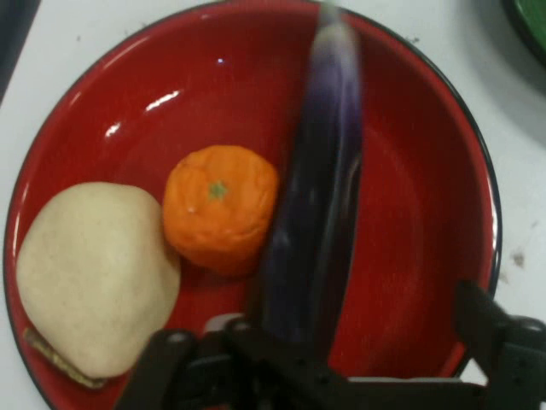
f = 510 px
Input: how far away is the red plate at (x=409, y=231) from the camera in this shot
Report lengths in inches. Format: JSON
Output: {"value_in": 10.2}
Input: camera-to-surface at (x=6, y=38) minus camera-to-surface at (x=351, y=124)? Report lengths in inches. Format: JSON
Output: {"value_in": 3.4}
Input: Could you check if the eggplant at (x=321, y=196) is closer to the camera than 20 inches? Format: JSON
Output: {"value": true}
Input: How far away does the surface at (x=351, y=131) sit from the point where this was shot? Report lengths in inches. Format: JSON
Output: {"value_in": 10.0}
